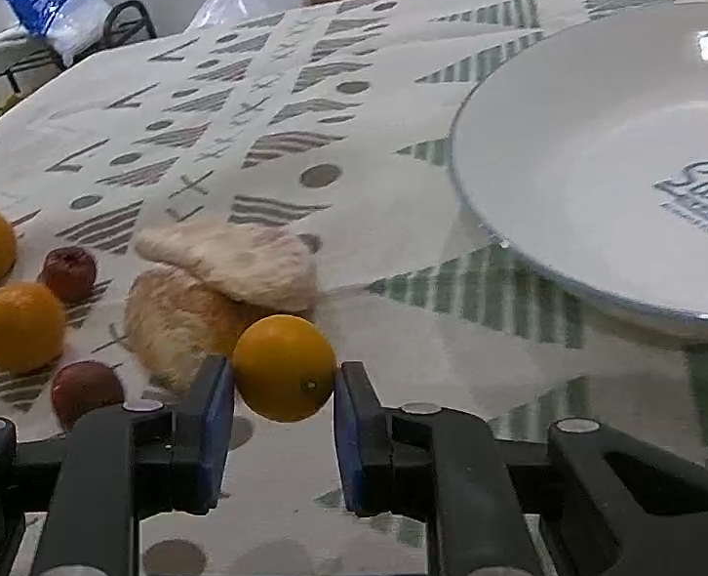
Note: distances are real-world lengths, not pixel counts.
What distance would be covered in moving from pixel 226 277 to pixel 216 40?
356mm

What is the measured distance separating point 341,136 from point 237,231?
0.087 meters

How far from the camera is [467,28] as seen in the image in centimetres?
41.6

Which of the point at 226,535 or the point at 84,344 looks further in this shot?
the point at 84,344

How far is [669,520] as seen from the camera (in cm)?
6.8

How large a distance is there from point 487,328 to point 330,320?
0.055m

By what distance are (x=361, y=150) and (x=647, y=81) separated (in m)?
0.133

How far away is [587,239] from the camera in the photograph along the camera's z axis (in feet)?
0.798

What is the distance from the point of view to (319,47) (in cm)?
45.6

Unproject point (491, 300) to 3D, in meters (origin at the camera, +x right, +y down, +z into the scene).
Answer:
(0.045, 0.004, 0.238)

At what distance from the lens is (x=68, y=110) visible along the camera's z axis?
1.659 feet

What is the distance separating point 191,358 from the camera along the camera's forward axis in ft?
0.782

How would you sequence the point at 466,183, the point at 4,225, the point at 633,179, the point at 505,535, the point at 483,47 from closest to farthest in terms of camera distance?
the point at 505,535, the point at 466,183, the point at 633,179, the point at 4,225, the point at 483,47

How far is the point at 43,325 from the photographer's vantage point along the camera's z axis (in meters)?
0.259

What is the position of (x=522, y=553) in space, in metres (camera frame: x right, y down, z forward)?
(0.017, 0.026, 0.067)

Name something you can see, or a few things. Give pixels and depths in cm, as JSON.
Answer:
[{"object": "plate", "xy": [475, 153], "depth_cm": 25.0}]

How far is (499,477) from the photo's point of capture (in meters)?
0.083

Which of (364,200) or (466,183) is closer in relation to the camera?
(466,183)
